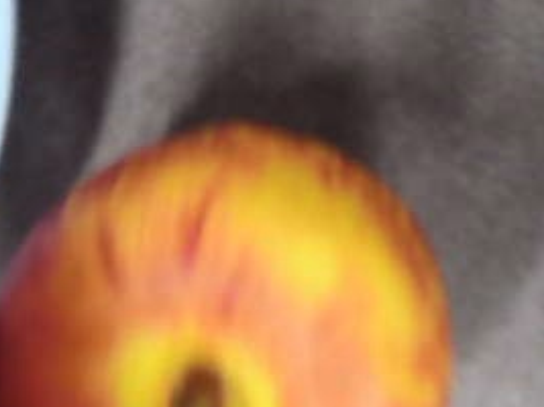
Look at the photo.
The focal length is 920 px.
How far does the spot at pixel column 182, row 125 lie from the point of view of this shot (cm)? Leave out the unit. 17.9
In this photo, does the apple seen at column 210, row 371 lie less than 29 cm from the point the shot was taken from? Write 1 for yes and 0 for no. 1
dist the spot at pixel column 516, row 114 to the apple seen at column 210, row 371 (cm)? Leave out the unit. 8.9
Work out how far the spot at pixel column 422, row 155 is from the camera's viewpoint. Use cm. Leave out the unit. 17.8
What is the Euclidean distance between the spot at pixel column 422, row 155 and the spot at pixel column 182, row 125 (cm)? Leave out the unit. 4.7
